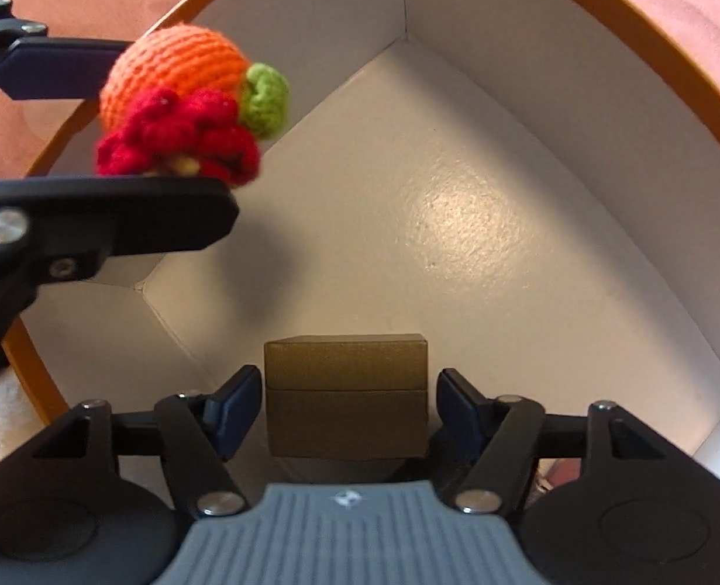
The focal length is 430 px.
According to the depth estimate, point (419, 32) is 0.202 metres from the camera.
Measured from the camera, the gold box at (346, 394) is 0.129 metres away.
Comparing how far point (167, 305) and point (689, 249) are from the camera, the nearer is point (689, 249).
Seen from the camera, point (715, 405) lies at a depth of 0.181 metres.
